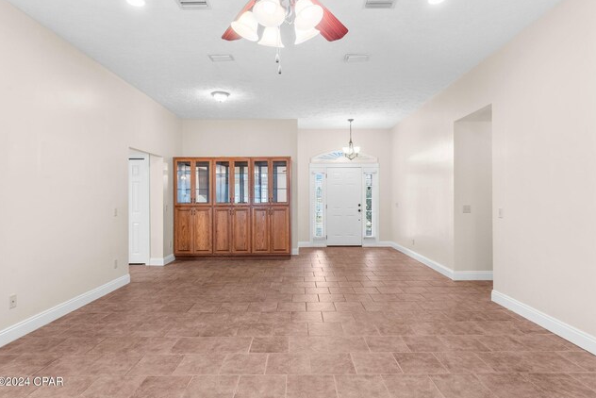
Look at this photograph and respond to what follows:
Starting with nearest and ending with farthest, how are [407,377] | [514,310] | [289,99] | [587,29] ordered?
[407,377] < [587,29] < [514,310] < [289,99]

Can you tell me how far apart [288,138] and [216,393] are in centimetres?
568

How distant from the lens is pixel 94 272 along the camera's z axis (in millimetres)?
4167

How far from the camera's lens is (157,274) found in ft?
18.0

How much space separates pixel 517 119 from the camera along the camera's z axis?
3.64 meters

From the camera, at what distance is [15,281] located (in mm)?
3000

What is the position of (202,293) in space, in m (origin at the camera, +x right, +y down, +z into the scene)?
(-1.24, 1.22, 4.40)

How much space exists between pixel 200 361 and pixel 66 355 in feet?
3.56

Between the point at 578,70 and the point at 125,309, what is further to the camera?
the point at 125,309

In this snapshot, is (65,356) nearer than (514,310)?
Yes

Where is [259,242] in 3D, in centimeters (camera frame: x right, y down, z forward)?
(-76, 87, 674)

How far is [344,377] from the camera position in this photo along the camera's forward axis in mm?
2307

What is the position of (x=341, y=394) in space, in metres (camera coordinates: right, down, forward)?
(0.27, 1.21, 2.11)

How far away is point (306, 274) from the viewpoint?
546 cm

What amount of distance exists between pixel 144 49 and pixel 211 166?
3.10 m

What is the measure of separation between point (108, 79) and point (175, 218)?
119 inches

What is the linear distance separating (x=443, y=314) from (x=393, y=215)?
16.4 feet

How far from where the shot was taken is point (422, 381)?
2258 mm

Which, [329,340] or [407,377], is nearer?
[407,377]

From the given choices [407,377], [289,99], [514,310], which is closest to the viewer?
[407,377]

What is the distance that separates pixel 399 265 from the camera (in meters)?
6.23

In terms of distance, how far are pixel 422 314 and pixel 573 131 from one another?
7.11 feet

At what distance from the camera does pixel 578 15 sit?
2.83 m
